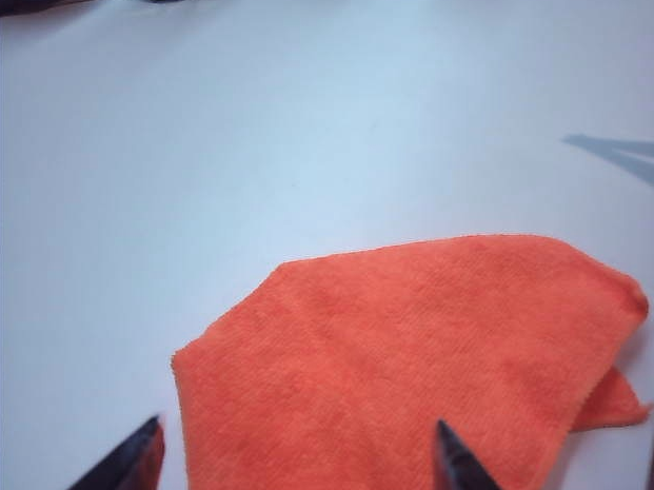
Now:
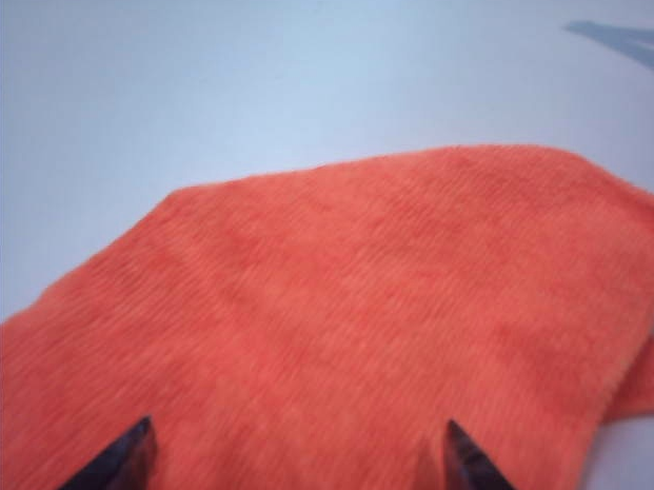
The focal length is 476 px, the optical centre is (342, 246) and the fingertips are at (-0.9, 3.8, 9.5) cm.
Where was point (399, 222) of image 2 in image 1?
[435, 288]
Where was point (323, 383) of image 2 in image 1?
[386, 389]
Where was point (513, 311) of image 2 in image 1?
[515, 350]
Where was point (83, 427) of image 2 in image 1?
[240, 409]
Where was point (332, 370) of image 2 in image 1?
[392, 382]
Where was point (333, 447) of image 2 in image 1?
[394, 427]
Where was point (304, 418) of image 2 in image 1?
[375, 410]
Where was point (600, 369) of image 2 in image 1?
[573, 390]
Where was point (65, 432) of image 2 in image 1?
[231, 411]
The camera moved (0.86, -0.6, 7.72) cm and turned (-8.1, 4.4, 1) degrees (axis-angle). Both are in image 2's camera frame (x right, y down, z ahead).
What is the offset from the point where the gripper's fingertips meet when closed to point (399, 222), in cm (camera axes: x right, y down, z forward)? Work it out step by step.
In image 1: (435, 288)
Lens distortion: small
With the camera's turn undone = (435, 288) rotated by (8.1, -4.4, -1) degrees = (397, 219)
Shift in y = 219 - 222 = -3 px, too small to triangulate
Estimated depth ≈ 16.0 cm
Right of the camera = (x - centre x) · depth / focal length = (399 - 342) · 16.0 / 476 = 1.9 cm
Down from the camera = (y - centre y) · depth / focal length = (222 - 246) · 16.0 / 476 = -0.8 cm
Offset = (right, down, depth) - fingertips = (1.9, -0.8, 16.0) - (-0.9, 3.8, 9.5) = (2.8, -4.6, 6.5) cm
If I closed now, would that point be between the fingertips? no
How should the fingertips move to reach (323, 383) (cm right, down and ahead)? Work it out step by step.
In image 1: (386, 389)
Lens distortion: small
With the camera's turn undone = (386, 389) rotated by (8.1, -4.4, -1) degrees = (350, 317)
Shift in y = 317 - 383 = -66 px
Pixels from centre = 317 - 246 = 71 px
Depth = (focal length · move down - pixels from centre · move ahead) / shift = (476 · (-0.6) - 71 · 7.72) / (-66) = (-285.6 - 548.12) / (-66) = -833.72 / (-66) = 12.6 cm
Right of the camera = (x - centre x) · depth / focal length = (323 - 342) · 12.6 / 476 = -0.5 cm
Down from the camera = (y - centre y) · depth / focal length = (383 - 246) · 12.6 / 476 = 3.6 cm
Offset = (right, down, depth) - fingertips = (-0.5, 3.6, 12.6) - (-0.9, 3.8, 9.5) = (0.4, -0.2, 3.1) cm
If I closed now, would that point be between the fingertips? no
